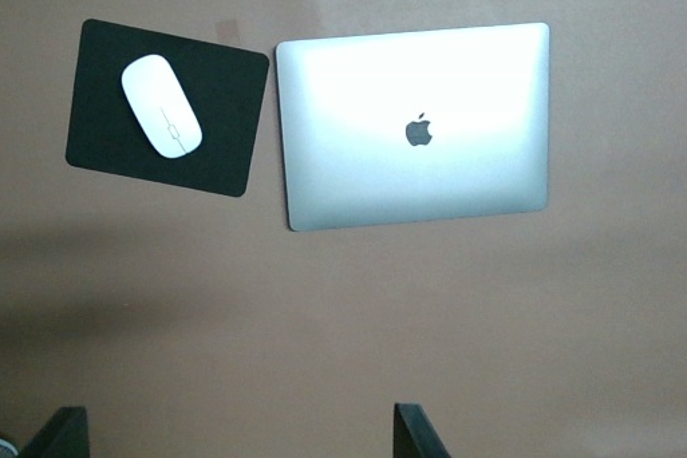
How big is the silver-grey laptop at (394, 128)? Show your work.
True span ≈ 29.9 cm
Edges: (283, 137), (546, 116)
Apparent span = √((546 - 283)² + (137 - 116)²) = 264 px
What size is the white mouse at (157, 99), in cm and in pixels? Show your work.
True span ≈ 11.0 cm
Edges: (137, 59), (184, 152)
Apparent span = √((184 - 137)² + (152 - 59)²) = 104 px
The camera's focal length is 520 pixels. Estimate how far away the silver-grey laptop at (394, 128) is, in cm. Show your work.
Distance from the camera = focal length × true span / apparent span = 520 × 29.9 / 264 = 58.9 cm
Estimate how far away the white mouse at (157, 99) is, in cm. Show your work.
Distance from the camera = focal length × true span / apparent span = 520 × 11.0 / 104 = 55.0 cm
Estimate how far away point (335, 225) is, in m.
0.601
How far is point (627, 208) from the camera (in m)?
0.612
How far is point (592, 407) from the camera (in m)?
0.659
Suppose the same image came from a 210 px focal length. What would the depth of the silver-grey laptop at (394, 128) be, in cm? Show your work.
Distance from the camera = focal length × true span / apparent span = 210 × 29.9 / 264 = 23.8 cm
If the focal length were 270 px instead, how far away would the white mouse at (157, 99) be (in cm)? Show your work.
Distance from the camera = focal length × true span / apparent span = 270 × 11.0 / 104 = 28.6 cm
